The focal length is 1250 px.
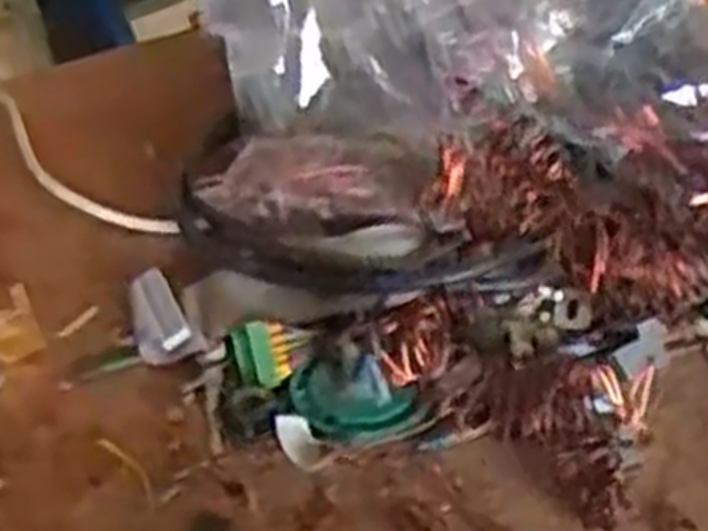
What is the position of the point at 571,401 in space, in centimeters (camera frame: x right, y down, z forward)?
(9.6, 6.0, 54.6)

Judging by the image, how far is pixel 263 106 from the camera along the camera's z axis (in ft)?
2.508

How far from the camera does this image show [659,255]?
622 millimetres

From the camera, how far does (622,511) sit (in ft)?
1.703

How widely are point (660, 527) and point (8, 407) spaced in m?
0.312

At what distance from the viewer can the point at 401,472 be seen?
1.765 ft

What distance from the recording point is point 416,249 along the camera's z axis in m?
0.638

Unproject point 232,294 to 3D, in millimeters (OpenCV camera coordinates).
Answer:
(-61, 15, 630)

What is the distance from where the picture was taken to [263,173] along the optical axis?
26.79 inches

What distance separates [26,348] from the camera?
627 mm

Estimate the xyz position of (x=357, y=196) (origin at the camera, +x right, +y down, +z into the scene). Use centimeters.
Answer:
(0.2, -3.6, 65.9)

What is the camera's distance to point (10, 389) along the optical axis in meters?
0.615

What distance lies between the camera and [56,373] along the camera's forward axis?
0.616 metres
